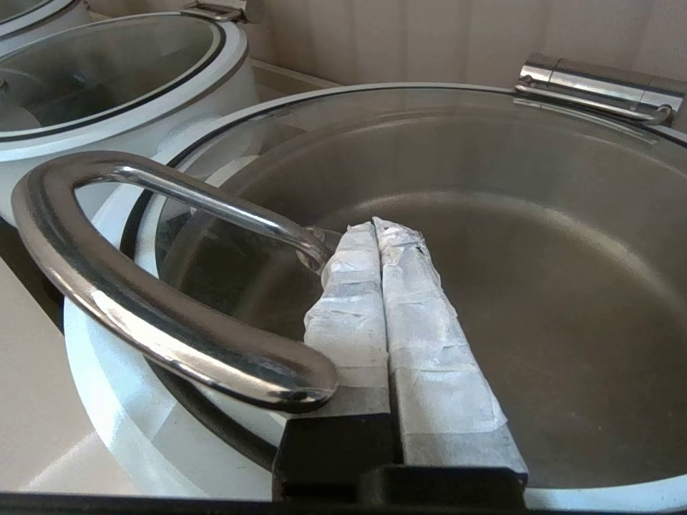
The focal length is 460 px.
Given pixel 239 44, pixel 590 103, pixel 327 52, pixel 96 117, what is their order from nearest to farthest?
pixel 590 103
pixel 96 117
pixel 239 44
pixel 327 52

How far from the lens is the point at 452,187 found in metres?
0.333

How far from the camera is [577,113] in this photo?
12.62 inches

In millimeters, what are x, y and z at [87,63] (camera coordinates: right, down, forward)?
(-332, -252, 582)

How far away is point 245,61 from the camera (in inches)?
18.87

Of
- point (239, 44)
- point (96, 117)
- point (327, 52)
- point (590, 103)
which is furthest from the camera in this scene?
point (327, 52)

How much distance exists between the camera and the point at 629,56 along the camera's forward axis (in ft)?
1.228

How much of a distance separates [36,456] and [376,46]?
1.719 ft

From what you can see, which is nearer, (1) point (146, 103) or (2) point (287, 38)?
(1) point (146, 103)

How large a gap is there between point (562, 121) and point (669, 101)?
0.065m

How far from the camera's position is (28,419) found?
319 millimetres

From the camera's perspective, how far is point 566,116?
0.321 metres

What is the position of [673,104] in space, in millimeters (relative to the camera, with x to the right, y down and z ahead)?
(216, -100, 295)

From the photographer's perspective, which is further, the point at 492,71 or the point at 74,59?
the point at 74,59

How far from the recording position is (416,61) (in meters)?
0.521

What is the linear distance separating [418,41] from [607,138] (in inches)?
10.90

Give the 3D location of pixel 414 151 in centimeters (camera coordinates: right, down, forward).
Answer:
(5.1, -7.6, 32.8)

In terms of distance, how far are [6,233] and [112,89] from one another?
23.0 cm

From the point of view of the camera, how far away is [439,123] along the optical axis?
0.324 m

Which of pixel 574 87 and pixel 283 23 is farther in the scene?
pixel 283 23

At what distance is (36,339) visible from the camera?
14.64 inches

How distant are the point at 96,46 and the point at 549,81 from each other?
1.827ft

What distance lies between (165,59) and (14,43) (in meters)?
0.242
